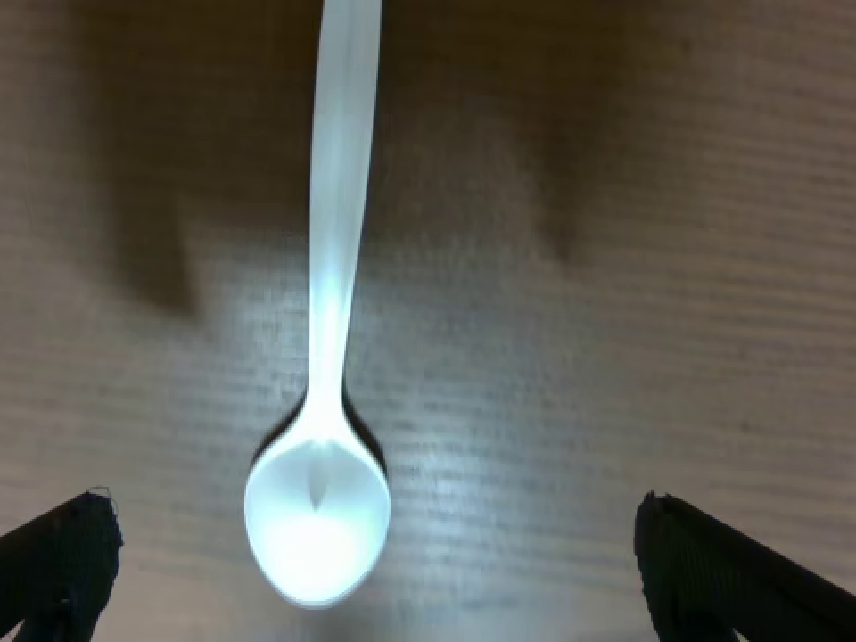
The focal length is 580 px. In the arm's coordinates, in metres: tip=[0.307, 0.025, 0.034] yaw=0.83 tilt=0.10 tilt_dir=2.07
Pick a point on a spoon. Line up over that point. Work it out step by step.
Spoon: at (318, 496)
Going straight down, the gripper lands at: (362, 393)
Error right in the image ≈ -0.010 m
Error up in the image ≈ -0.026 m
Image right, in the arm's axes = (cos(yaw), sin(yaw)) = (cos(0.83), sin(0.83)) = (0.675, 0.738)
Image up, in the arm's axes = (-sin(yaw), cos(yaw)) = (-0.738, 0.675)
Move = error right × image right + error up × image up = -0.010 × (0.675, 0.738) + (-0.026) × (-0.738, 0.675) = (0.012, -0.025) m
Goal = tip + move = (0.307, 0.025) + (0.012, -0.025) = (0.319, 0.000) m
Distance to move = √(0.012² + (-0.025)²) = 0.028 m
Lined up to begin with (within 0.02 m)? 0.028 ≥ 0.02, so no
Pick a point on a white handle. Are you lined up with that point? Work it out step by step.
White handle: at (341, 115)
Going straight down, the gripper lands at: (362, 393)
Error right in the image ≈ -0.004 m
Error up in the image ≈ 0.062 m
Image right, in the arm's axes = (cos(yaw), sin(yaw)) = (cos(0.83), sin(0.83)) = (0.675, 0.738)
Image up, in the arm's axes = (-sin(yaw), cos(yaw)) = (-0.738, 0.675)
Move = error right × image right + error up × image up = -0.004 × (0.675, 0.738) + 0.062 × (-0.738, 0.675) = (-0.048, 0.039) m
Goal = tip + move = (0.307, 0.025) + (-0.048, 0.039) = (0.259, 0.064) m
Distance to move = √((-0.048)² + 0.039²) = 0.062 m
Lined up (within 0.02 m)? 0.062 ≥ 0.02, so no
